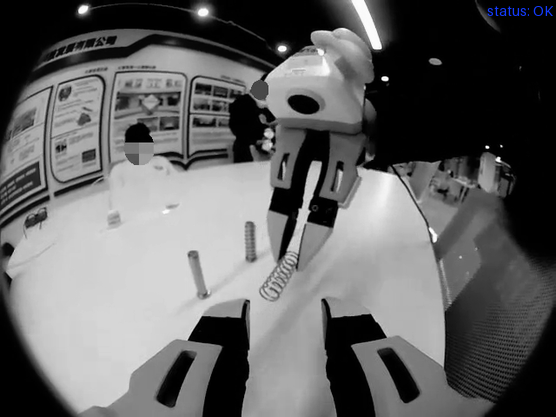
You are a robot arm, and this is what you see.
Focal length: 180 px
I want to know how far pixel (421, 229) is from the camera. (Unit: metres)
0.37
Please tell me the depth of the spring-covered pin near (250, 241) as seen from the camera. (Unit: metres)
0.24
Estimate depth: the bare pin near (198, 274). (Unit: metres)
0.17
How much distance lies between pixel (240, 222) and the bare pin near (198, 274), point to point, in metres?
0.20
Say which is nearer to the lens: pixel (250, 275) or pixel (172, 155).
pixel (250, 275)
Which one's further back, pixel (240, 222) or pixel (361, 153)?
pixel (240, 222)
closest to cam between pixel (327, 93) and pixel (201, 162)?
pixel (327, 93)
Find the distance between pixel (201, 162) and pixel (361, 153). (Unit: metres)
2.41
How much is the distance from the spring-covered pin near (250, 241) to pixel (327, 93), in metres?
0.19
